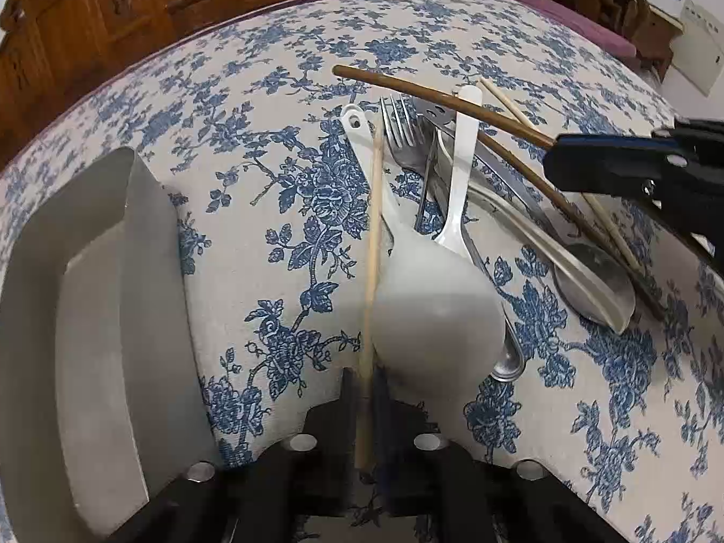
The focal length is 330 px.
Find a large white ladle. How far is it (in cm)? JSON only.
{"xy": [437, 319], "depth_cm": 11.5}
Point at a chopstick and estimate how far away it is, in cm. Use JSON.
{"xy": [363, 455], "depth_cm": 11.8}
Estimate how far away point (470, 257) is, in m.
0.15
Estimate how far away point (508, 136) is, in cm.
19.0
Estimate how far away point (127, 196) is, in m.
0.12
